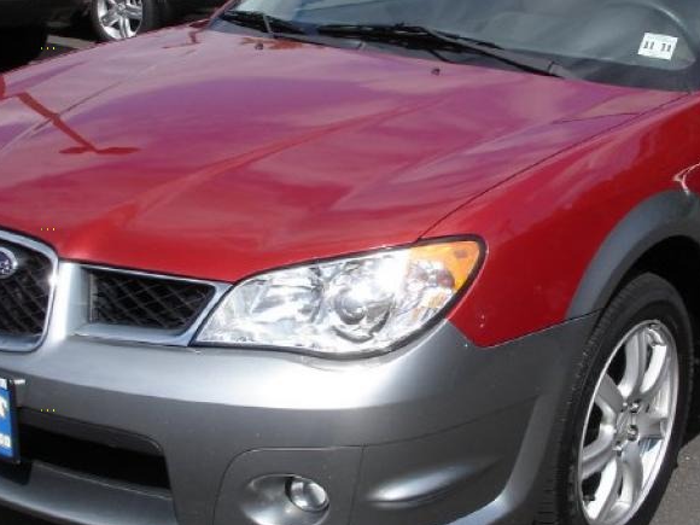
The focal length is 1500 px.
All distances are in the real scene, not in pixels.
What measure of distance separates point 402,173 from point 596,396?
731 millimetres

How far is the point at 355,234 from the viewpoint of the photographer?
312 cm

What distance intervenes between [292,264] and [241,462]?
413mm

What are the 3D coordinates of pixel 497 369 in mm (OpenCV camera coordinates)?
(311, 226, 3152)

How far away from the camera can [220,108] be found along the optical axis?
385cm

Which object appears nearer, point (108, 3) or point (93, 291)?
point (93, 291)

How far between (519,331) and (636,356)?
63 centimetres

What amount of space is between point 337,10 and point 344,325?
1.93 metres

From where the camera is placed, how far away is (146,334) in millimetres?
3113

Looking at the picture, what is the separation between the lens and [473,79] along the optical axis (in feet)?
13.4

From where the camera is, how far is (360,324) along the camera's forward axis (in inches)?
120

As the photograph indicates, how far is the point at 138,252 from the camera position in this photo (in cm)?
315

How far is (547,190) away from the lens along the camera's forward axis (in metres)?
3.33

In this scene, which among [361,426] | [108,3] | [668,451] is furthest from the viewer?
[108,3]

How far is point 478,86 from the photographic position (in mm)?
4006

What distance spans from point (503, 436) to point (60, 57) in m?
2.18

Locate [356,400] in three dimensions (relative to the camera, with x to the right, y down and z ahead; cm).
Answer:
(1, 27, 299)

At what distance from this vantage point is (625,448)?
12.3 ft

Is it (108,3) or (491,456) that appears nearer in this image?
(491,456)

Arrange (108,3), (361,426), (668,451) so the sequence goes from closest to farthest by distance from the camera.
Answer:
(361,426) < (668,451) < (108,3)

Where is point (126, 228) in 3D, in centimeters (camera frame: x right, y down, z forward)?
(-47, -7, 321)

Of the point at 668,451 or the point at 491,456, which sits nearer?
the point at 491,456

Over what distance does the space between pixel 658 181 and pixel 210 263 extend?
119 centimetres
